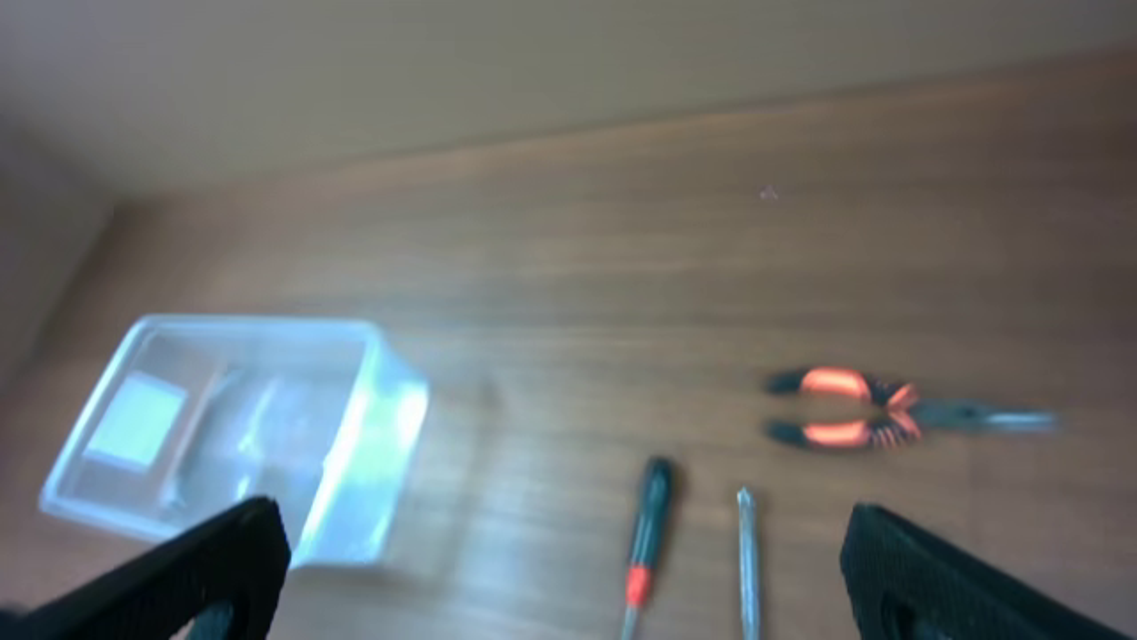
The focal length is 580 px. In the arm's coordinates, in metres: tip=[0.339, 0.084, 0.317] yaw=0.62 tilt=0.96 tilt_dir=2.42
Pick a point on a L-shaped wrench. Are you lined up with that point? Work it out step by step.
L-shaped wrench: at (747, 566)
Spot straight below the gripper: (720, 604)
Offset right in the picture ≈ 0.019 m
Offset up in the picture ≈ 0.023 m
Picture right, in the arm's axes = (cos(yaw), sin(yaw)) = (cos(0.62), sin(0.62)) = (0.814, 0.581)
Picture up, in the arm's axes = (-sin(yaw), cos(yaw)) = (-0.581, 0.814)
Move = offset right · picture right + offset up · picture up = 0.019 · (0.814, 0.581) + 0.023 · (-0.581, 0.814) = (0.002, 0.030) m
Goal = tip + move = (0.339, 0.084) + (0.002, 0.030) = (0.341, 0.114) m
Distance to move = √(0.002² + 0.030²) = 0.030 m
Lined up (within 0.02 m)? 0.030 ≥ 0.02, so no
